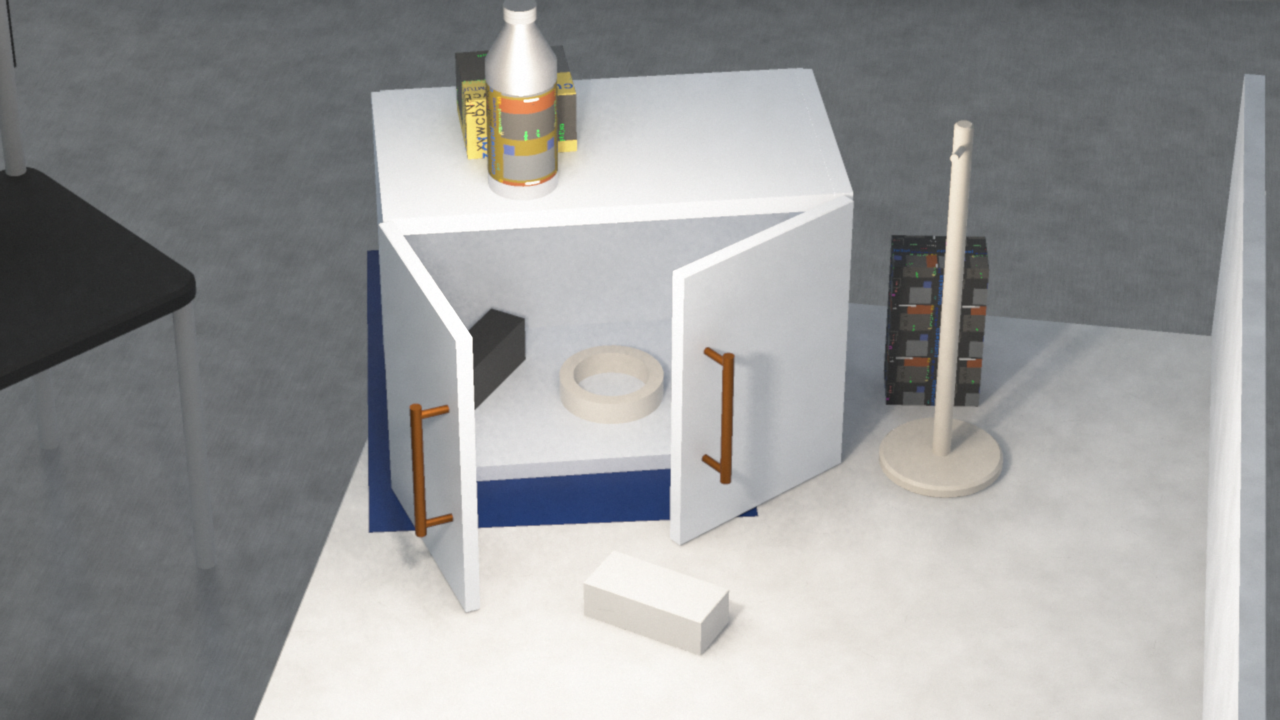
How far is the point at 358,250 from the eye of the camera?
16.485ft

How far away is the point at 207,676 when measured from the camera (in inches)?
163.56

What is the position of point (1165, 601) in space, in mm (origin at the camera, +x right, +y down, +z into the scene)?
(483, 222, 2910)

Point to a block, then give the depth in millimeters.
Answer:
(495, 351), 3134 millimeters

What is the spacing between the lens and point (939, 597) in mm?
2913

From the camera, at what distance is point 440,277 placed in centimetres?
320.4

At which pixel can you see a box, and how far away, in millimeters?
(656, 602), 2843 millimeters

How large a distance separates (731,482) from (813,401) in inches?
4.45

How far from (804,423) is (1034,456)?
0.25m

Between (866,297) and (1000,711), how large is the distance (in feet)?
7.14

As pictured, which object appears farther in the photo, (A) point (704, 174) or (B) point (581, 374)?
(B) point (581, 374)

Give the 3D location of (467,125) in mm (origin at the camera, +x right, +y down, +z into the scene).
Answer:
(-161, -219, 2951)

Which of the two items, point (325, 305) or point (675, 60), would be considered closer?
point (325, 305)

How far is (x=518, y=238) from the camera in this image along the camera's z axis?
10.463 ft

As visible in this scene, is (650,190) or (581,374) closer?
(650,190)

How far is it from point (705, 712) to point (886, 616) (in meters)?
0.21

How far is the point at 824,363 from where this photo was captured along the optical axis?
2.99 meters

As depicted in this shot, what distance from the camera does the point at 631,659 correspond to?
2.84 metres

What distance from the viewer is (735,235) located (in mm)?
3218
